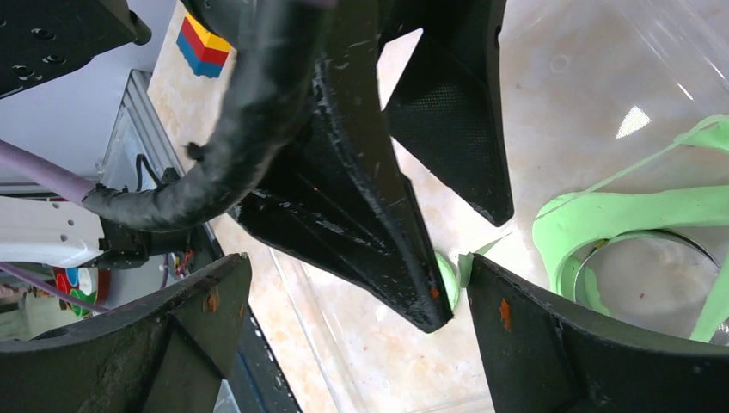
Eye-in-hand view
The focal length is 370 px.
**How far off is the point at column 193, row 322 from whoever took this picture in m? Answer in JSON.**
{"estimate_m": 0.100}

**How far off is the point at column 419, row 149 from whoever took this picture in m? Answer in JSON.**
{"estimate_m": 0.174}

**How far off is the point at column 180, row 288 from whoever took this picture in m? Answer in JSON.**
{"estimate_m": 0.101}

